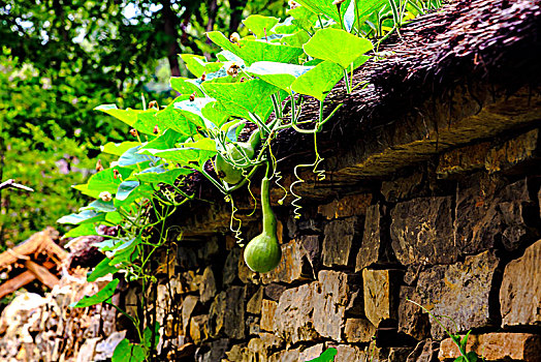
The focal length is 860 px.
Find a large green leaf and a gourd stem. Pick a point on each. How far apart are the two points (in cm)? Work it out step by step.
Large green leaf: at (257, 50), depth ≈ 217.9 cm
Gourd stem: at (266, 207), depth ≈ 236.1 cm
Difference in the image plane ≈ 40.4 cm
Depth difference = 236.1 − 217.9 = 18.2 cm
Distance = √(difference in the image plane² + depth difference²) = √(40.4² + 18.2²) = 44.3 cm
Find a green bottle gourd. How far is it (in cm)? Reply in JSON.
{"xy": [265, 240], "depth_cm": 235.4}
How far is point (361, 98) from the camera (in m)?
2.119
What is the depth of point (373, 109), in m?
2.071
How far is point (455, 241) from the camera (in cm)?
211.9
